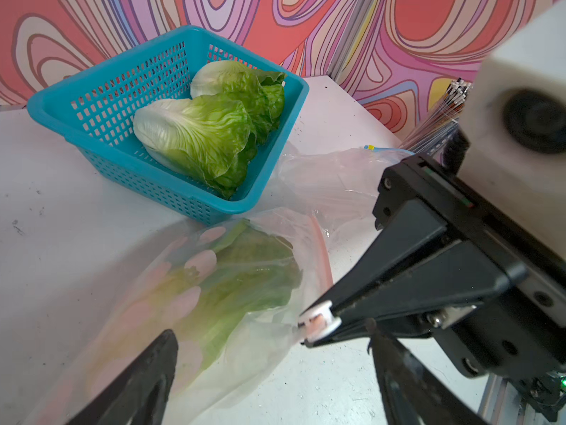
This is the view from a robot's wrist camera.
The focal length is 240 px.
Query: how far left-right is the teal basket at x=54, y=110 relative to the hand
(A) 24.6 centimetres right (B) 24.6 centimetres left
Result: B
Query: Depth of the teal basket at x=54, y=110 from the viewer?
(A) 26.6 centimetres (B) 15.8 centimetres
Result: A
